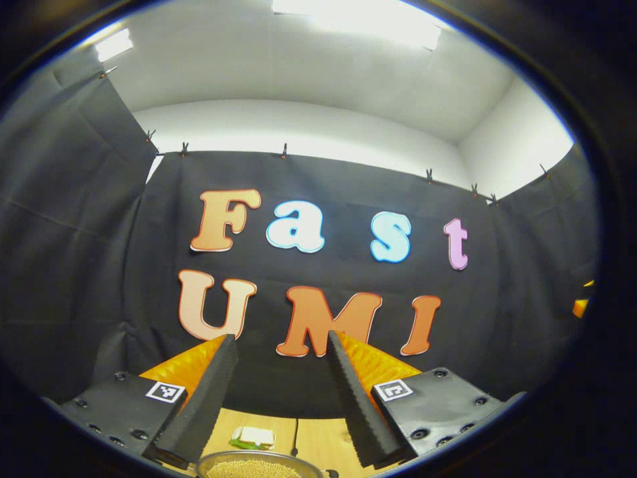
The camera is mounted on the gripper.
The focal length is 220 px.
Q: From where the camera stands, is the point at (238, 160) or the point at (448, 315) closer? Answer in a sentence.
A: Of the point at (238, 160) and the point at (448, 315), the camera is closer to the point at (448, 315).
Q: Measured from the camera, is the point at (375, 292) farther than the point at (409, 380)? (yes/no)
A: Yes.
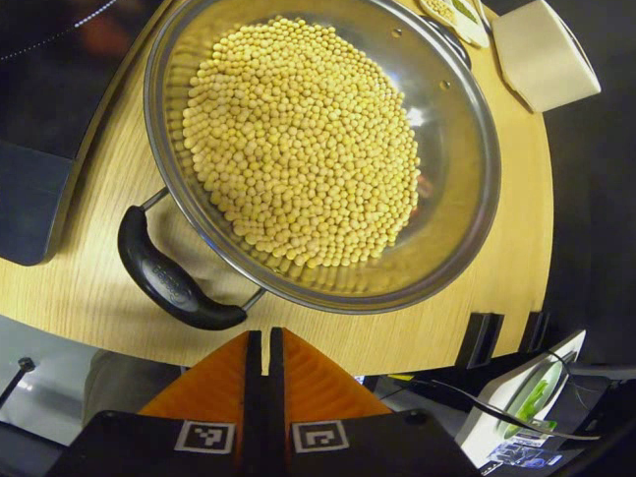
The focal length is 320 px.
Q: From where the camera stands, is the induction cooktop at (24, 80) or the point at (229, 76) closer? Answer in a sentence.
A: Of the induction cooktop at (24, 80) and the point at (229, 76), the camera is closer to the induction cooktop at (24, 80).
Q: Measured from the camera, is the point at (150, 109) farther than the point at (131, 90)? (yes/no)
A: No.
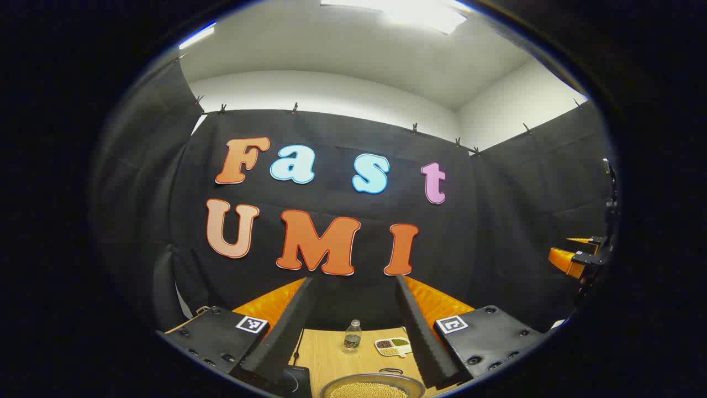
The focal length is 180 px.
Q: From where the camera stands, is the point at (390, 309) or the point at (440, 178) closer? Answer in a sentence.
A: Of the point at (390, 309) and the point at (440, 178), the camera is closer to the point at (390, 309).
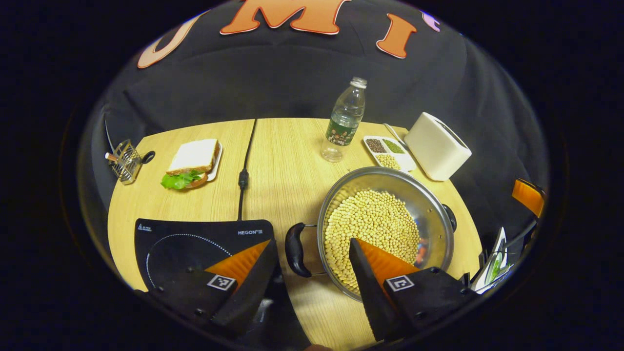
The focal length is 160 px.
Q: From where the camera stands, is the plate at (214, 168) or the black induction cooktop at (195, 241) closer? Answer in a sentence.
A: Of the plate at (214, 168) and the black induction cooktop at (195, 241), the camera is closer to the black induction cooktop.
